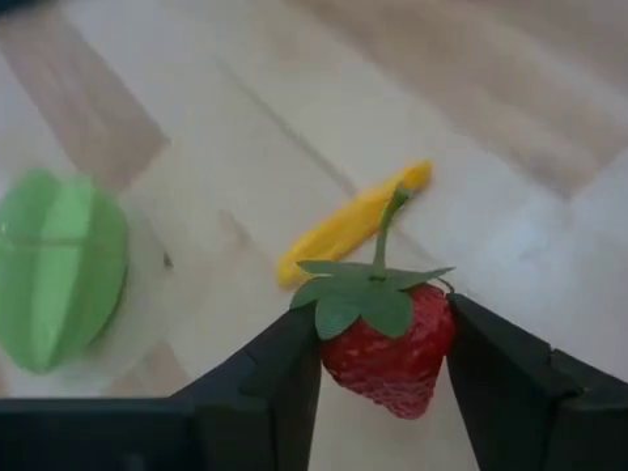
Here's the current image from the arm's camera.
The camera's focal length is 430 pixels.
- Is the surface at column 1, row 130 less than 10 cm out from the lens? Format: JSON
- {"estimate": false}
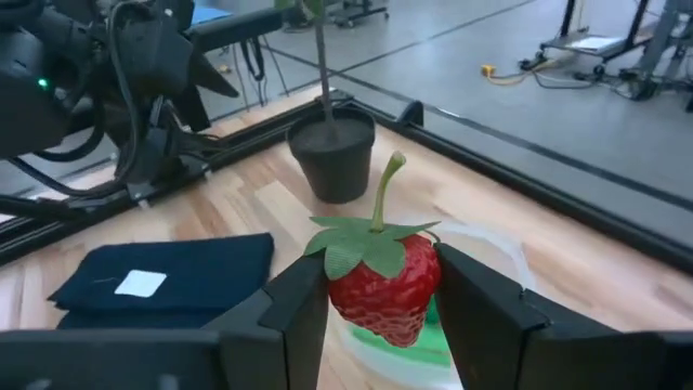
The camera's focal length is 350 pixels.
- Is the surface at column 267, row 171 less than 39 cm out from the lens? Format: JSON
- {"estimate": false}
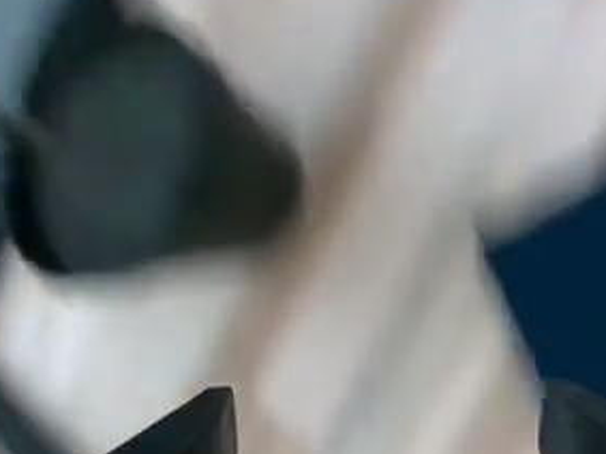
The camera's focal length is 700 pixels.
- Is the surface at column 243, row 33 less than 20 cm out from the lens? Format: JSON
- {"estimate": false}
